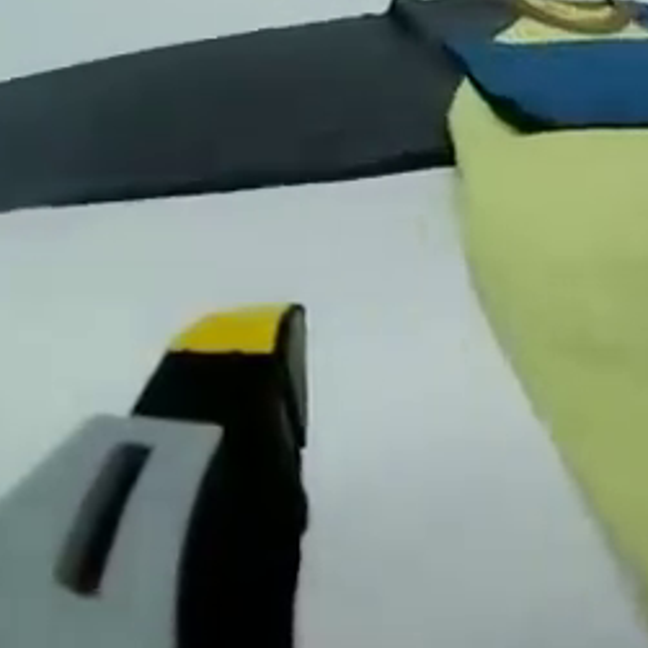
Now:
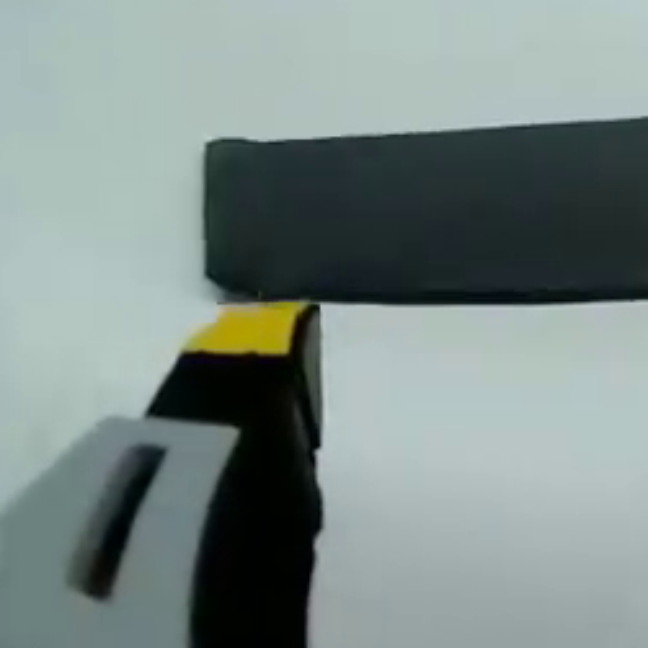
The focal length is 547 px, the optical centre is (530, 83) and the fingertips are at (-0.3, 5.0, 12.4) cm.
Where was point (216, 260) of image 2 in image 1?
out of view
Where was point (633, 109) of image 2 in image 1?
[252, 24]
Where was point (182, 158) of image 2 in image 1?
out of view
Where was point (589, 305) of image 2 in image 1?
[181, 199]
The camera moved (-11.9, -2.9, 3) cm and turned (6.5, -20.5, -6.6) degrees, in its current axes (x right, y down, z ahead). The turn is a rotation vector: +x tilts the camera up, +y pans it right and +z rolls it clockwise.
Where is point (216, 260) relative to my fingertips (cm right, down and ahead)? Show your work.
Match in image 1: out of view, so can't triangulate
Depth ≈ 17.5 cm
Right of the camera ≈ -12.0 cm
Down from the camera ≈ 6.7 cm
From the fingertips = (right, down, depth) - fingertips = (-12.0, 6.7, 17.5) - (-0.3, 5.0, 12.4) = (-11.7, 1.7, 5.1) cm
Is that point where the fingertips would close? no
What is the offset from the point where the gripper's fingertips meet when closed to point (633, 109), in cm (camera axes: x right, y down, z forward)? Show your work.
Match in image 1: (252, 24)
Lens distortion: too large to triangulate
Depth ≈ 34.0 cm
Right of the camera = (x - centre x) * depth / focal length = (633 - 530) * 34.0 / 547 = 6.4 cm
Down from the camera = (y - centre y) * depth / focal length = (109 - 83) * 34.0 / 547 = 1.6 cm
From the fingertips = (right, down, depth) - fingertips = (6.4, 1.6, 34.0) - (-0.3, 5.0, 12.4) = (6.7, -3.4, 21.6) cm
Is that point where the fingertips would close? no
